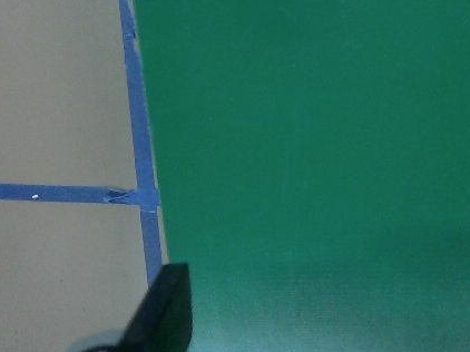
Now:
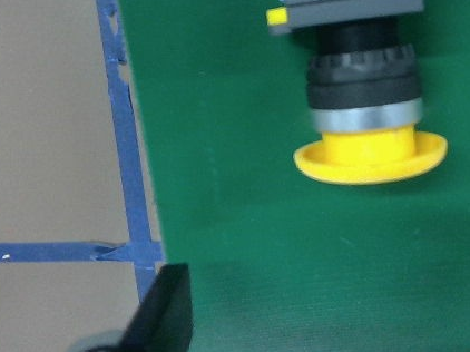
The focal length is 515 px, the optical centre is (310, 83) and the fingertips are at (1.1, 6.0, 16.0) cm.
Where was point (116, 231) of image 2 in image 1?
[126, 177]
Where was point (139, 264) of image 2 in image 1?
[144, 208]
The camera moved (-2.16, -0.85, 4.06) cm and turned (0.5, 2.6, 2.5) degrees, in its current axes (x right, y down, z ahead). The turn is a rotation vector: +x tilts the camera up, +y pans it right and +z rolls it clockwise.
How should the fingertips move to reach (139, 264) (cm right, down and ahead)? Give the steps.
Match in image 1: (144, 208)
Lens distortion: small
With the camera's turn undone = (144, 208) rotated by (-0.5, -2.6, -2.5) degrees = (123, 223)
Parallax in y = 223 - 264 = -41 px
Pixels from centre = 223 - 83 = 140 px
Depth = (focal length * move down - pixels from centre * move ahead) / parallax = (515 * (-0.85) - 140 * 4.06) / (-41) = (-437.75 - 568.4) / (-41) = -1006.15 / (-41) = 24.5 cm
Right of the camera = (x - centre x) * depth / focal length = (139 - 310) * 24.5 / 515 = -8.1 cm
Down from the camera = (y - centre y) * depth / focal length = (264 - 83) * 24.5 / 515 = 8.6 cm
From the fingertips = (right, down, depth) - fingertips = (-8.1, 8.6, 24.5) - (1.1, 6.0, 16.0) = (-9.2, 2.6, 8.5) cm
If I closed now, would that point be between the fingertips? no
